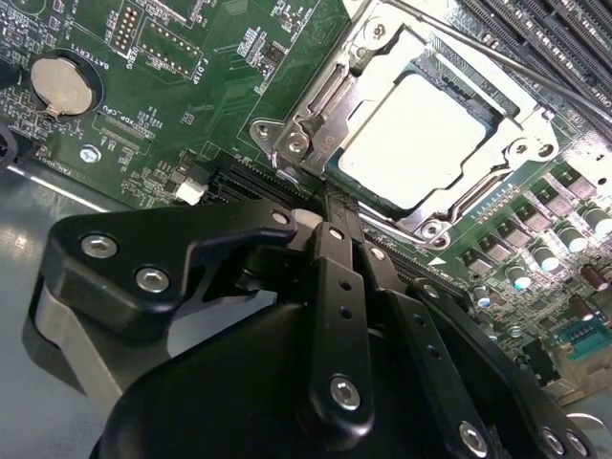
> Locate a green board with one point.
<163, 86>
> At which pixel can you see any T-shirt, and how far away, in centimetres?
Not in this picture
> Depth reading at the spot at pixel <171, 313> in centimetres?
7.0 centimetres
> At which pixel can you see a socket, and how far away, in centimetres?
<421, 143>, 13.9 centimetres
